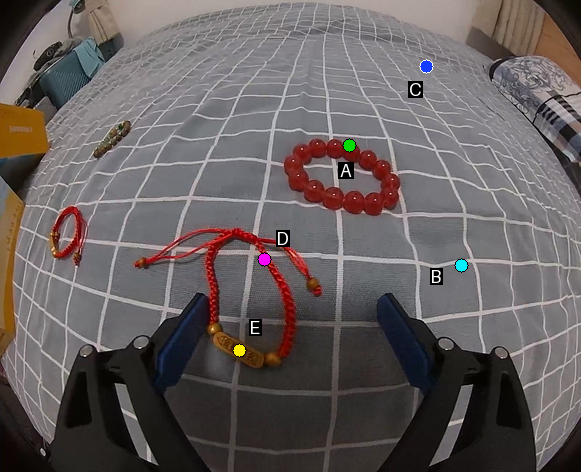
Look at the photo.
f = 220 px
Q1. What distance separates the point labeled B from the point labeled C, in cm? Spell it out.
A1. Fifty-three centimetres.

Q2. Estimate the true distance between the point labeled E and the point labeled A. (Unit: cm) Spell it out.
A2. Sixteen centimetres.

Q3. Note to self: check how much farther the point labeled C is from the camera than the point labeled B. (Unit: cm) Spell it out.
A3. Twenty-three centimetres.

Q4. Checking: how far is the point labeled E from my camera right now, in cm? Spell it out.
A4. Ten centimetres.

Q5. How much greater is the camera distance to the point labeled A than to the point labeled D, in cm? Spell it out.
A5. Four centimetres.

